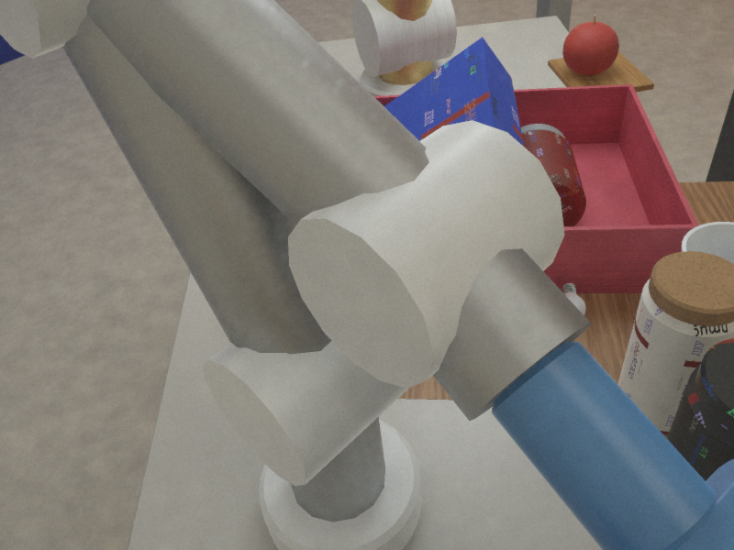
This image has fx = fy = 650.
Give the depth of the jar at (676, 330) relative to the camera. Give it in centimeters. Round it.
41
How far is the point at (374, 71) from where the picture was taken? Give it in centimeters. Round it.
85
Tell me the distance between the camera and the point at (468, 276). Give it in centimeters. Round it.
25
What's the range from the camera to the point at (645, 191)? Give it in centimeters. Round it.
67
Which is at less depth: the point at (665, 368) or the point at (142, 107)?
point at (142, 107)
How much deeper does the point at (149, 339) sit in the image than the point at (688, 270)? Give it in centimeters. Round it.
137
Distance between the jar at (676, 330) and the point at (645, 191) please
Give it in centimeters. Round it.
30
